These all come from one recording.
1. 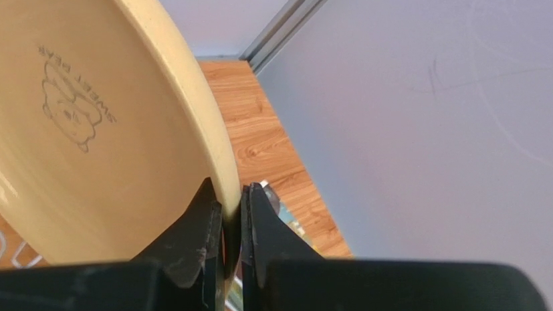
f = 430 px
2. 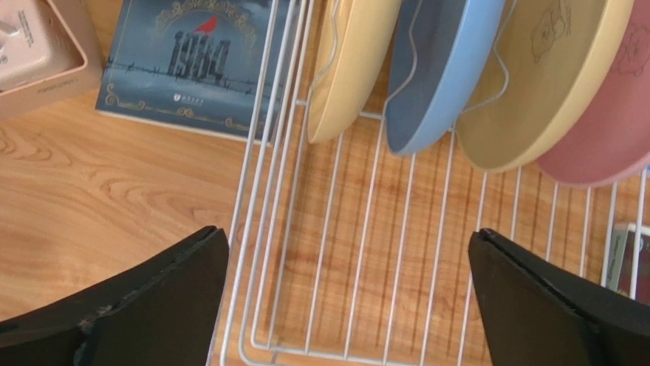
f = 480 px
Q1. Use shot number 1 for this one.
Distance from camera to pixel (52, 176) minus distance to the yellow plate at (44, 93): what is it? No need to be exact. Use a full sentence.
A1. Taking the yellow plate at (44, 93) as the reference, pixel (52, 176) is farther away by 28 mm.

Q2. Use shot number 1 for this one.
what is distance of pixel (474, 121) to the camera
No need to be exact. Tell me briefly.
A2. Measured from the camera, pixel (474, 121) is 522 mm away.

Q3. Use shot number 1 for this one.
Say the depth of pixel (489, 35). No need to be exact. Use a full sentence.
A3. Relative to the camera, pixel (489, 35) sits at a depth of 495 mm.

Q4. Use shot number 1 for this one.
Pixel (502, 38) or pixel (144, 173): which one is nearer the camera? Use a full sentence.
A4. Comparing pixel (502, 38) with pixel (144, 173), the nearer to the camera is pixel (144, 173).

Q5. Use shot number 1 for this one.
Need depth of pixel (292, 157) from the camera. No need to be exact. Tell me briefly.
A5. Pixel (292, 157) lies at roughly 621 mm from the camera.

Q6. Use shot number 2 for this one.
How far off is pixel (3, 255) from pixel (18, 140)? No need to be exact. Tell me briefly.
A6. The distance separating pixel (18, 140) and pixel (3, 255) is roughly 94 mm.

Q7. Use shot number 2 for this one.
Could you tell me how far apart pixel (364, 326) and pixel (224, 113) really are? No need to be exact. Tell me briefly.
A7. The Euclidean distance from pixel (364, 326) to pixel (224, 113) measures 207 mm.

